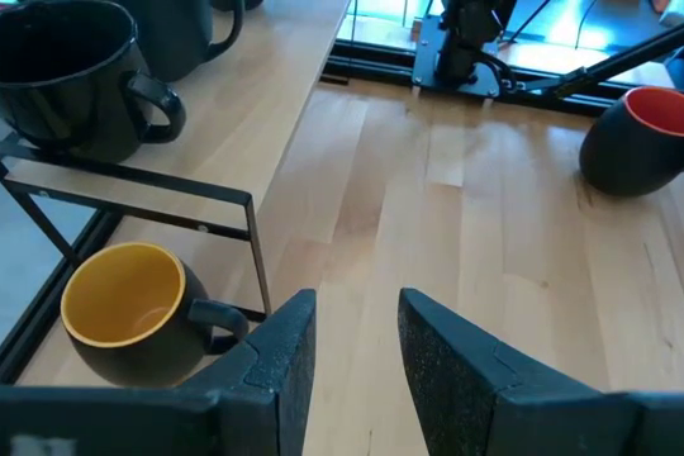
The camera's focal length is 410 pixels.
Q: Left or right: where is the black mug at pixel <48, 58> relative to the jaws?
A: left
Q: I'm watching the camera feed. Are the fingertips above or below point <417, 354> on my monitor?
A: above
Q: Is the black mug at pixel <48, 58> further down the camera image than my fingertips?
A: no
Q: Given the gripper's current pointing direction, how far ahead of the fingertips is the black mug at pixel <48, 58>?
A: 8.6 in
